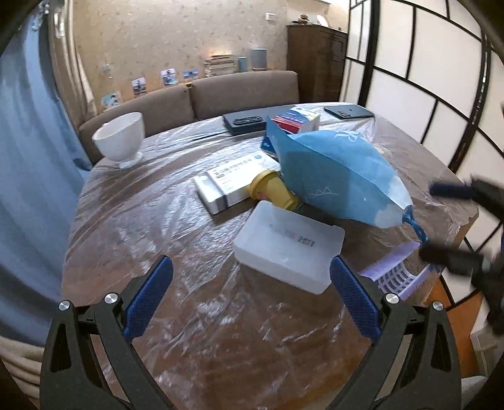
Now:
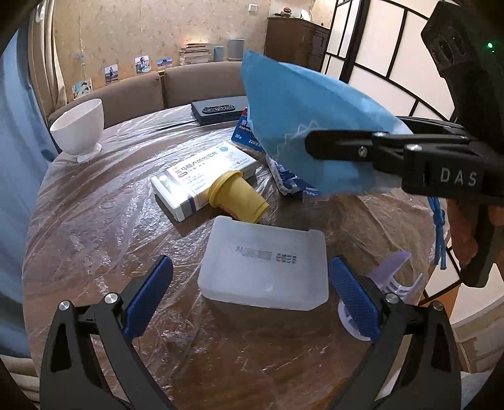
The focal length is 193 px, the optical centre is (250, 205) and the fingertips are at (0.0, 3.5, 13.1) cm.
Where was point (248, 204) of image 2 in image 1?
[281, 196]
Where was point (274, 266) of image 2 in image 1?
[296, 247]
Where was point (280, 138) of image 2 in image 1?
[301, 151]
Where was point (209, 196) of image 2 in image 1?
[250, 188]
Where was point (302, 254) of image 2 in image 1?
[320, 242]
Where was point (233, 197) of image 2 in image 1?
[270, 189]
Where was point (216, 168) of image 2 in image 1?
[249, 173]
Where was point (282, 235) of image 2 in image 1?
[306, 223]
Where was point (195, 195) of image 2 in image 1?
[228, 193]
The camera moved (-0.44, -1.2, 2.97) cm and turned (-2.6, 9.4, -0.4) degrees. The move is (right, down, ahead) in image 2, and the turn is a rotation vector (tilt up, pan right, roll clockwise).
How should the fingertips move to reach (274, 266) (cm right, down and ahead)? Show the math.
In image 1: (296, 247)
Lens distortion: small
Without the rotation = (296, 247) rotated by (2.6, -9.4, 0.4) degrees = (263, 237)
Disparity in y = 237 - 266 = -29 px
Pixels from centre = 237 - 205 = 32 px
Depth = (focal length * move down - pixels from centre * move ahead) / disparity = (193 * (-1.2) - 32 * 2.97) / (-29) = (-231.6 - 95.04) / (-29) = -326.64 / (-29) = 11.3 cm
Right of the camera = (x - centre x) * depth / focal length = (274 - 250) * 11.3 / 193 = 1.4 cm
Down from the camera = (y - centre y) * depth / focal length = (266 - 205) * 11.3 / 193 = 3.6 cm
From the fingertips = (right, down, depth) - fingertips = (1.4, 3.6, 11.3) - (0.0, 3.5, 13.1) = (1.4, 0.1, -1.8) cm
Between the fingers? yes
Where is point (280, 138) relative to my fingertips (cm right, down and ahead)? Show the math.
In image 1: (301, 151)
Lens distortion: too large to triangulate
Estimated depth ~ 11.7 cm
Right of the camera ~ 1.9 cm
Down from the camera ~ -4.3 cm
From the fingertips = (right, down, depth) - fingertips = (1.9, -4.3, 11.7) - (0.0, 3.5, 13.1) = (1.9, -7.8, -1.4) cm
Between the fingers? no
